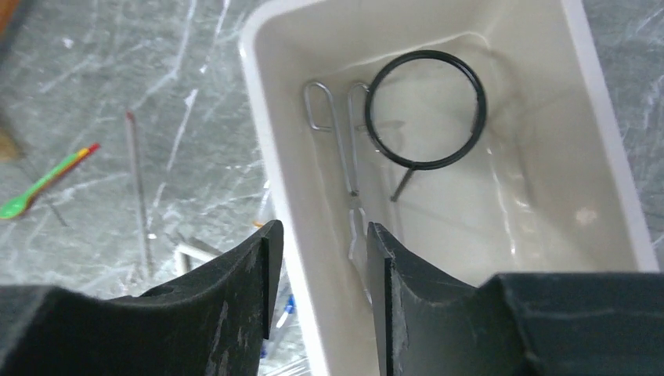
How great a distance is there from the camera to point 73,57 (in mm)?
408

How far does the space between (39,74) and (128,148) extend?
0.154 meters

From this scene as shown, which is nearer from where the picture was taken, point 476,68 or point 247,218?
point 476,68

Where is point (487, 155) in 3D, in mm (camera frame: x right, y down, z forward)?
(151, -31, 343)

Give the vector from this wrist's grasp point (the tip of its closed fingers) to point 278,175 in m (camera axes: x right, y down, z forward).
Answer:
(-0.033, -0.026, 0.073)

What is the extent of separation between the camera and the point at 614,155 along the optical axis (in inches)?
7.77

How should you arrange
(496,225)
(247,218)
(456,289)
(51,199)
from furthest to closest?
(51,199) → (247,218) → (496,225) → (456,289)

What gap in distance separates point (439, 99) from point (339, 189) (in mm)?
141

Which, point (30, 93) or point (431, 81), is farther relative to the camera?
point (30, 93)

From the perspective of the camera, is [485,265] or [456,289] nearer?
[456,289]

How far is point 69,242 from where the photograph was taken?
403 mm

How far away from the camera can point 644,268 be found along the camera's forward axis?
19.4 cm

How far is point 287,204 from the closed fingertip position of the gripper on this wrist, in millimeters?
78

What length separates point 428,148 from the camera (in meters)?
0.352

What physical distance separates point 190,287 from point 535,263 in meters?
0.326

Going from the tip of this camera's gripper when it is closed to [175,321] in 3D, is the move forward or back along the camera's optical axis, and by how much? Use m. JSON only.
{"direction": "back", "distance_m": 0.096}

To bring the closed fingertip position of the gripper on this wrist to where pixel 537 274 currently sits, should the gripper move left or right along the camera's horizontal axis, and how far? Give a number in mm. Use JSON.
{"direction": "right", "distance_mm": 27}

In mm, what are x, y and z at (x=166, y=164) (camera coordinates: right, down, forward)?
(-198, -25, 390)

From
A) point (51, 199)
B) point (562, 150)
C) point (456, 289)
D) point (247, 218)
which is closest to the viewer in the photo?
point (456, 289)

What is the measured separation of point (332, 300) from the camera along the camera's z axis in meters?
0.270

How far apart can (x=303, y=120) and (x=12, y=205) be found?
1.239 ft

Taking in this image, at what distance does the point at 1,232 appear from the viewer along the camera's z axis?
1.361 feet

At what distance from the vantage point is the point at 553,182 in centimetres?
26.4

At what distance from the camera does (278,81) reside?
0.253m

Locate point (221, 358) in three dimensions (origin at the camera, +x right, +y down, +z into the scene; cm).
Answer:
(-2.5, 3.7, 7.3)

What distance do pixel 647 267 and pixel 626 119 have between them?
0.676 feet

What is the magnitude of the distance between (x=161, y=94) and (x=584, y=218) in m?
0.428
